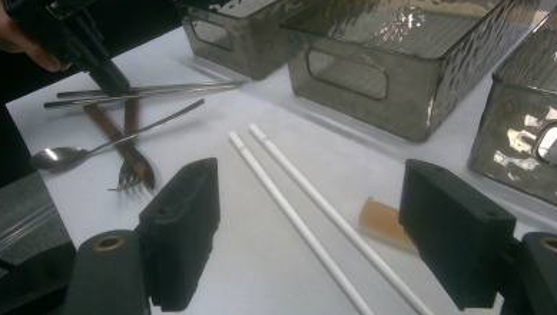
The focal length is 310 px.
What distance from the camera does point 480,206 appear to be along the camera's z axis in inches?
2.71

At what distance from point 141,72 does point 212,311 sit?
0.370 m

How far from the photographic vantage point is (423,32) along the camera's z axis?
387mm

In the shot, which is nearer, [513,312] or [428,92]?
[513,312]

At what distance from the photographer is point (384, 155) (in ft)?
0.835

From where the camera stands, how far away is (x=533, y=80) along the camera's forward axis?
0.912 feet

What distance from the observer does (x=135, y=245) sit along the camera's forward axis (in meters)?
0.063

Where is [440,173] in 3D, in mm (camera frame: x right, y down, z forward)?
(45, 5, 86)

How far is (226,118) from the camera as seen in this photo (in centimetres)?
33.1

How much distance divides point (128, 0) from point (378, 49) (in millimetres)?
1065

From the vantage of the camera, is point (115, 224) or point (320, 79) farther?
point (320, 79)

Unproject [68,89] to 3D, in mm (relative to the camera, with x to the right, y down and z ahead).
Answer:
(-300, -97, 444)

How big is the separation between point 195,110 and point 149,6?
36.05 inches

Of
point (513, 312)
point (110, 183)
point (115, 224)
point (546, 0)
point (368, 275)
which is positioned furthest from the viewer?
point (546, 0)

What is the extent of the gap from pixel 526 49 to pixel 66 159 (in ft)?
1.319

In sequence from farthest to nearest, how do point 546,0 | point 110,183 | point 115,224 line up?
point 546,0 > point 110,183 > point 115,224

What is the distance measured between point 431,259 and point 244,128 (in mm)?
250

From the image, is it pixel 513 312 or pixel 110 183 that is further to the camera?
pixel 110 183

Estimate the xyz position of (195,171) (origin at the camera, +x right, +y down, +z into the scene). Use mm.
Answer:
(-23, 4, 89)

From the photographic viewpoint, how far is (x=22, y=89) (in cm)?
107.9

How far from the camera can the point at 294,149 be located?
0.912 ft

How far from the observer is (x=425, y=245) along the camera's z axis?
0.281 feet

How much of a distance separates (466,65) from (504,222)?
0.226 m
